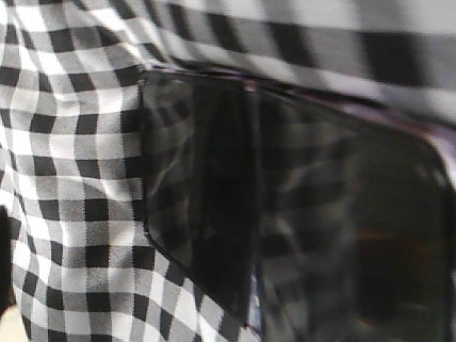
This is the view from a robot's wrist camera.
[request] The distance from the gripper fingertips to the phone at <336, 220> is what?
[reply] Roughly 3.4 cm
